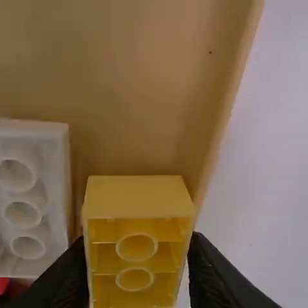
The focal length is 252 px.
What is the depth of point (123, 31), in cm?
6.8
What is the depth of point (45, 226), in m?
0.09
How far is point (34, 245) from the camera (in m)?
0.09
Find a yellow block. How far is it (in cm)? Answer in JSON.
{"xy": [141, 198], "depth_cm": 7.3}
